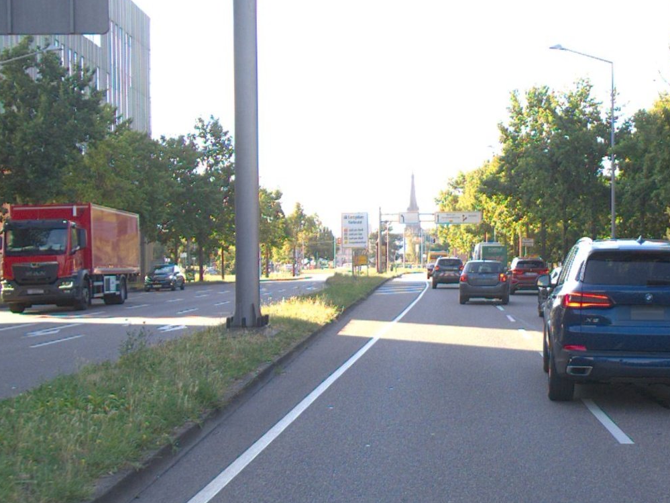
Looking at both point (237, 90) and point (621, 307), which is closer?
point (621, 307)

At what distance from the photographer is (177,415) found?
9096 mm

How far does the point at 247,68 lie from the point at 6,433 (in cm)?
1142

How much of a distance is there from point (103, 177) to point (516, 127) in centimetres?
2599

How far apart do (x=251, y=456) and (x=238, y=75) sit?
1097 centimetres

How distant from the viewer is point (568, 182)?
5117cm

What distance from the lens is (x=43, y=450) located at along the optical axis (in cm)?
748

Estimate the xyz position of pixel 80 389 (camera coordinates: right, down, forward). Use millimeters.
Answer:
(-2302, 1200, 10258)

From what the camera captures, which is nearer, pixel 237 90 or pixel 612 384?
pixel 612 384

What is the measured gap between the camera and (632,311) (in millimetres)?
10129

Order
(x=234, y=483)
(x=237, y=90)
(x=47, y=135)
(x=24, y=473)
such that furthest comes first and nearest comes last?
1. (x=47, y=135)
2. (x=237, y=90)
3. (x=234, y=483)
4. (x=24, y=473)

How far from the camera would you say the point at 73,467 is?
23.0 feet

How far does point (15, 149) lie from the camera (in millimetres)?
49331

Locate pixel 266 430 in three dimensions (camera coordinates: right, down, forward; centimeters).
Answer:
(-60, 153, 983)

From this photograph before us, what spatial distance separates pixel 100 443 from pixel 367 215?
56855 millimetres

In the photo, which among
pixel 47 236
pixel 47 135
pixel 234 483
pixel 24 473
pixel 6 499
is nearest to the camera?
pixel 6 499

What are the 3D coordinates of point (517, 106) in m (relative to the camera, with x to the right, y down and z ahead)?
(11.80, -8.97, 69.49)

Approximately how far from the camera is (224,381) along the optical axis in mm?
11122

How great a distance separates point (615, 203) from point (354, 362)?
36741mm

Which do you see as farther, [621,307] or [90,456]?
[621,307]

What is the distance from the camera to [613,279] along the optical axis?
34.3 feet

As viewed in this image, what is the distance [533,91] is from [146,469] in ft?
215

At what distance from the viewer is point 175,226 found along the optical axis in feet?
261
